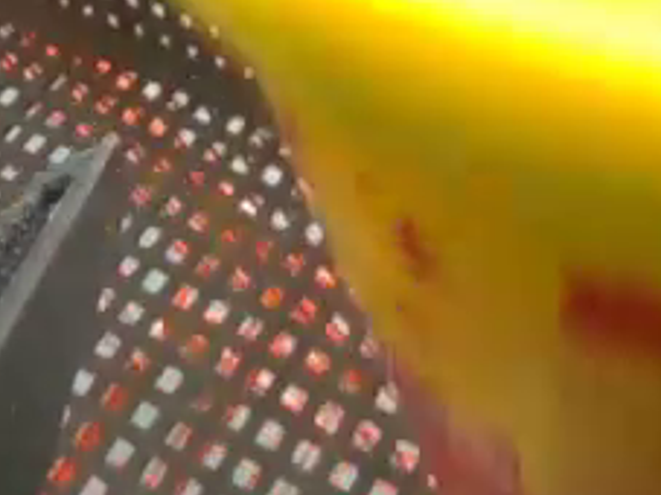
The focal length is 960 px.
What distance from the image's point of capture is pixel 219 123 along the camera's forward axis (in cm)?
30.5

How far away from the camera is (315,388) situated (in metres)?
0.26

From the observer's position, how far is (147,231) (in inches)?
11.58

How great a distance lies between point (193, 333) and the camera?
0.28m
